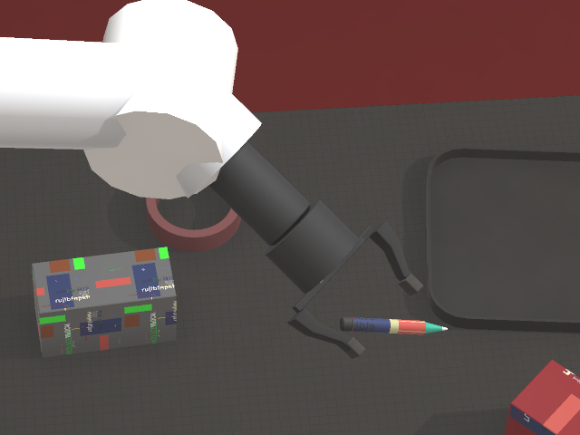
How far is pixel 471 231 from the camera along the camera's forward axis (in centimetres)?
260.5

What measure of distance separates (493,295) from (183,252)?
1.006 ft

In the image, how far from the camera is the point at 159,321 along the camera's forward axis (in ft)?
8.15

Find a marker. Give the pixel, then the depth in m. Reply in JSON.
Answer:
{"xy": [388, 325], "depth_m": 2.097}

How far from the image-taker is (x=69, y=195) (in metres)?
2.62

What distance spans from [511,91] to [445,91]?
0.09 metres

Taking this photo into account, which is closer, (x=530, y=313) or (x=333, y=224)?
(x=333, y=224)

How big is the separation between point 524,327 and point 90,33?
48.48 inches

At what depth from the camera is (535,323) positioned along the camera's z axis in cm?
252.6

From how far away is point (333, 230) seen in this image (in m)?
2.08

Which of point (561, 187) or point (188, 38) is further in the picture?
point (561, 187)

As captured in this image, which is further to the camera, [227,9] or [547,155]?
[227,9]

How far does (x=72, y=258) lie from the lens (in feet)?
8.14

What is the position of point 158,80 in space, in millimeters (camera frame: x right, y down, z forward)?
(-102, -106, 2026)

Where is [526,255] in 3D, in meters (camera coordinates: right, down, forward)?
(0.234, 0.037, 2.589)

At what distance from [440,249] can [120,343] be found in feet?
1.09

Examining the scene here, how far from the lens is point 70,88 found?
1986 millimetres

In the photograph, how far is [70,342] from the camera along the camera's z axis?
2.49m
